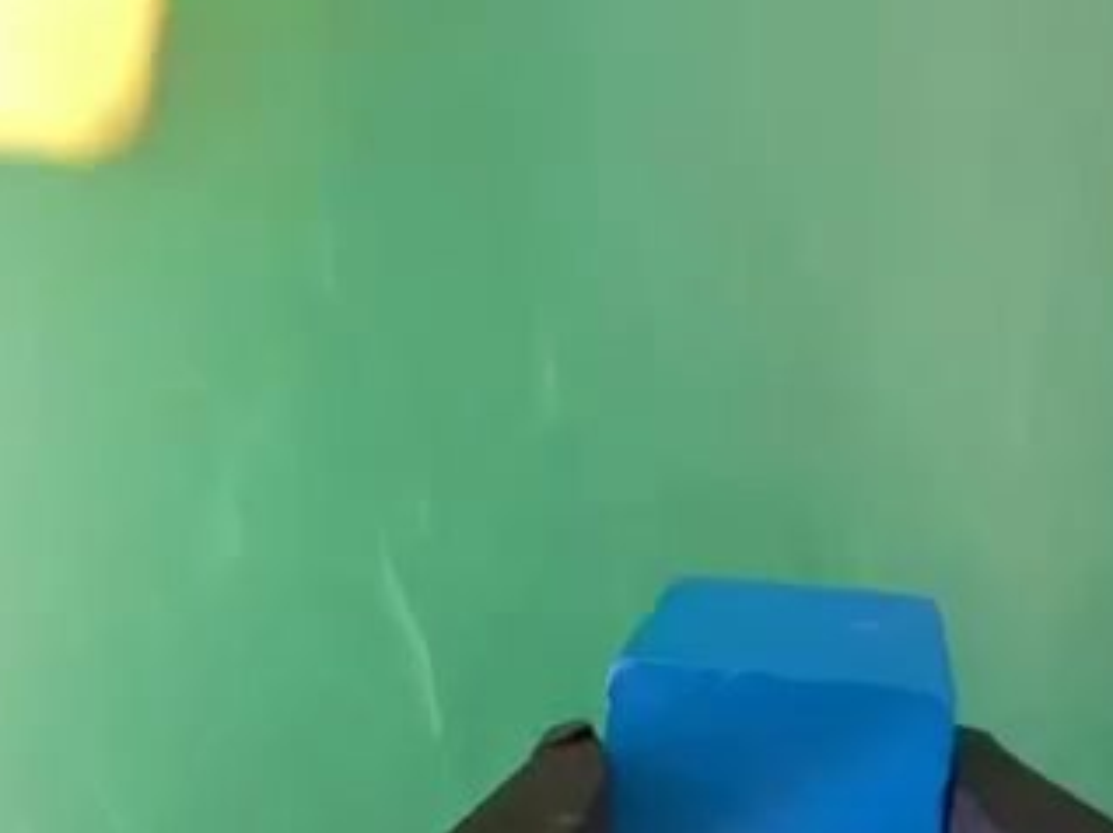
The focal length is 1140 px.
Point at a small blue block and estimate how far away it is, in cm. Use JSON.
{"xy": [782, 705], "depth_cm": 9.3}
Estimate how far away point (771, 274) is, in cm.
23.6
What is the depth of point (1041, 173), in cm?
23.0
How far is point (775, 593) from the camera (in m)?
0.119
